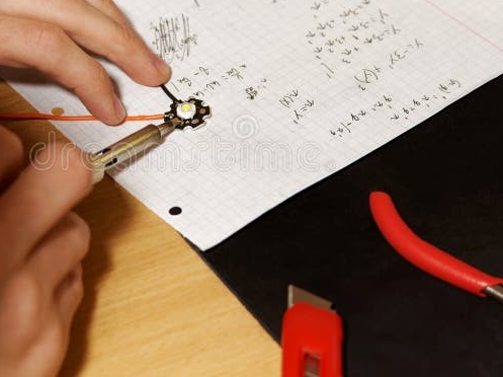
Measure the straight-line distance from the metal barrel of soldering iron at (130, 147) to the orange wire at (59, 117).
I'd say 5.7 cm.
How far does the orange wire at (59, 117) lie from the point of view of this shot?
The orange wire at (59, 117) sits about 62.0 cm away.
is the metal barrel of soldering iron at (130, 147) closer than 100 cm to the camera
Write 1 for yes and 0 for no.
1
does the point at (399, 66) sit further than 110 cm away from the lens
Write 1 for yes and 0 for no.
0
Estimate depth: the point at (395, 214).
Maybe 56.2 cm.
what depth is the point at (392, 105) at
Its depth is about 61.2 cm.
